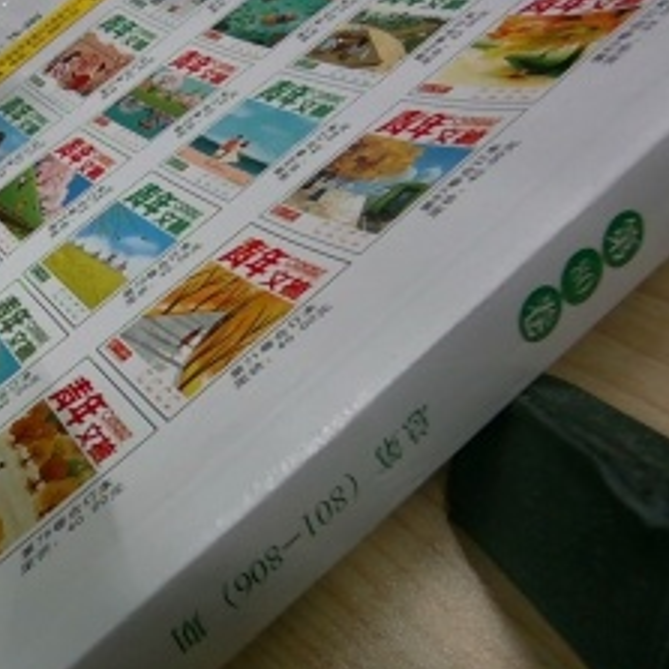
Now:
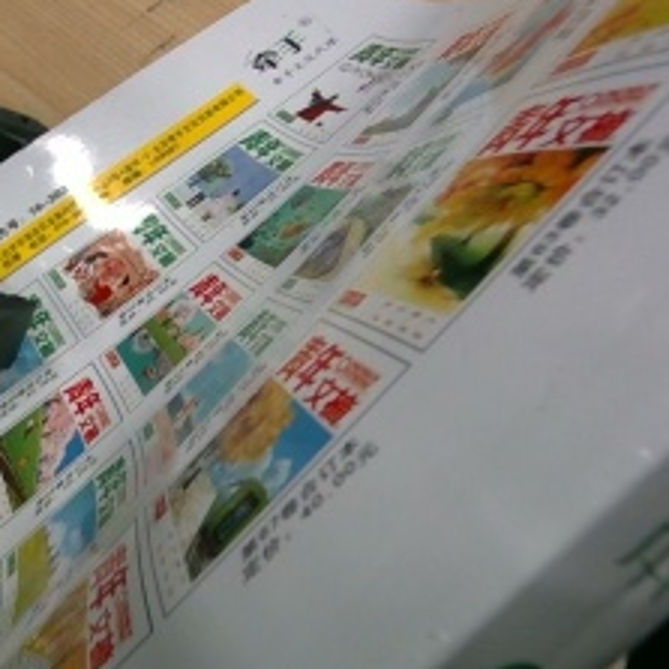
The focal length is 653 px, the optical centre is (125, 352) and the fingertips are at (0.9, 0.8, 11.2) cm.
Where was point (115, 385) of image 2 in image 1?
[109, 137]
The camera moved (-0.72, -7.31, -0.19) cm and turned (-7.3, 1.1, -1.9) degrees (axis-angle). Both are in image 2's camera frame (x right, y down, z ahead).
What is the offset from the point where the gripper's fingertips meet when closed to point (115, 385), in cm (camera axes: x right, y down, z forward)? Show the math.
Match in image 1: (109, 137)
Lens distortion: small
Corrected for the turn = (109, 137) rotated by (7.3, -1.1, 1.9) degrees = (104, 39)
Parallax in y = 39 - 385 = -346 px
Pixels from centre = 39 - 352 = -313 px
Depth = (focal length × move down - pixels from centre × move ahead) / parallax = (653 × (-7.31) - (-313) × (-0.19)) / (-346) = (-4773.43 - 59.47) / (-346) = -4832.9 / (-346) = 14.0 cm
Right of the camera = (x - centre x) × depth / focal length = (115 - 125) × 14.0 / 653 = -0.2 cm
Down from the camera = (y - centre y) × depth / focal length = (385 - 352) × 14.0 / 653 = 0.7 cm
Offset = (right, down, depth) - fingertips = (-0.2, 0.7, 14.0) - (0.9, 0.8, 11.2) = (-1.1, -0.1, 2.8) cm
Between the fingers? no
